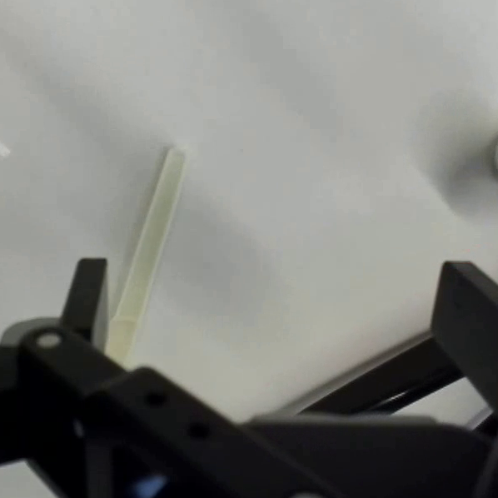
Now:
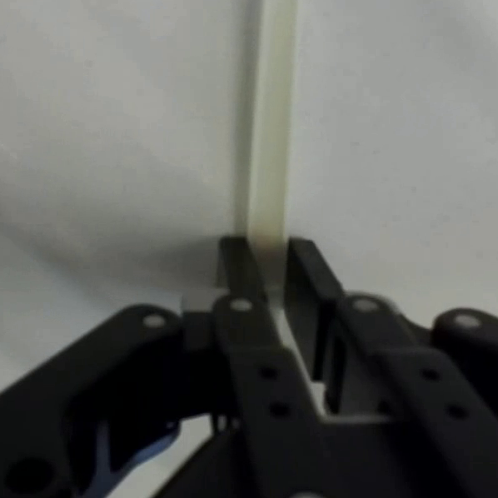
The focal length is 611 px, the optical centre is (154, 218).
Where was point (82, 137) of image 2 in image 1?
[25, 230]
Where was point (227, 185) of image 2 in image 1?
[118, 261]
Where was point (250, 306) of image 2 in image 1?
on the gripper
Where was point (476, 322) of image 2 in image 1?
on the gripper
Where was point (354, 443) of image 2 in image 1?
on the gripper
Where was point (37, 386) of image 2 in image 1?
on the gripper
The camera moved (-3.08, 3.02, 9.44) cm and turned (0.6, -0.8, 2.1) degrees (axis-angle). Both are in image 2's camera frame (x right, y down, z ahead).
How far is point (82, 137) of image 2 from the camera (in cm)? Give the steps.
In image 1: (25, 230)
Lens distortion: small
With the camera's turn undone = (25, 230) rotated by (-0.6, 0.8, -2.1) degrees = (34, 241)
Shift in y = 241 − 137 = 104 px
Pixels from centre = 241 − 218 = 23 px
Depth = (focal length × move down − pixels from centre × move ahead) / shift = (611 × 3.02 − 23 × 9.44) / 104 = (1845.22 − 217.12) / 104 = 1628.1 / 104 = 15.7 cm
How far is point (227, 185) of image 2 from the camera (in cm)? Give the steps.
In image 1: (118, 261)
Lens distortion: small
With the camera's turn undone = (118, 261) rotated by (-0.6, 0.8, -2.1) degrees = (128, 269)
Shift in x = 128 − 227 = -99 px
Pixels from centre = 128 − 154 = -26 px
Depth = (focal length × move right − pixels from centre × move ahead) / shift = (611 × (-3.08) − (-26) × 9.44) / (-99) = (-1881.88 − (-245.44)) / (-99) = -1636.44 / (-99) = 16.5 cm
